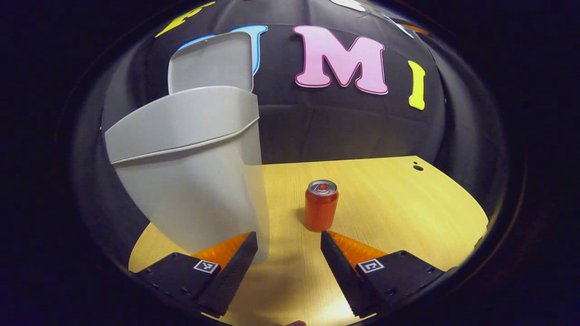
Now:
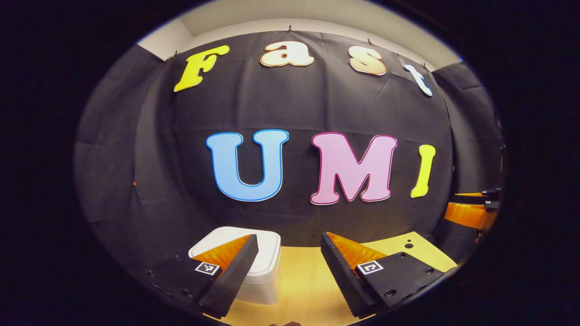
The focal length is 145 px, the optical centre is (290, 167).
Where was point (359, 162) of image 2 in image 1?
[347, 49]
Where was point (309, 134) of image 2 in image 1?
[290, 27]
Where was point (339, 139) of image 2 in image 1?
[322, 30]
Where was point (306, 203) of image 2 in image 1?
[290, 87]
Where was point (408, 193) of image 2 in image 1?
[406, 99]
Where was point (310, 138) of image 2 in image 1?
[291, 28]
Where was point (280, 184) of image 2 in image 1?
[257, 68]
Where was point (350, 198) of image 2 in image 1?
[343, 83]
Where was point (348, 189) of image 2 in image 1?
[339, 73]
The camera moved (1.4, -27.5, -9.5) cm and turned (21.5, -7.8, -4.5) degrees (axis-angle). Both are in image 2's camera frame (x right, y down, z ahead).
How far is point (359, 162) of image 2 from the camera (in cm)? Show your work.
Same point in image 1: (347, 49)
Lens distortion: too large to triangulate
Estimated depth: about 51.8 cm
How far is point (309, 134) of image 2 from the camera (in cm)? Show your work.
Same point in image 1: (290, 27)
Lens distortion: too large to triangulate
Estimated depth: about 51.1 cm
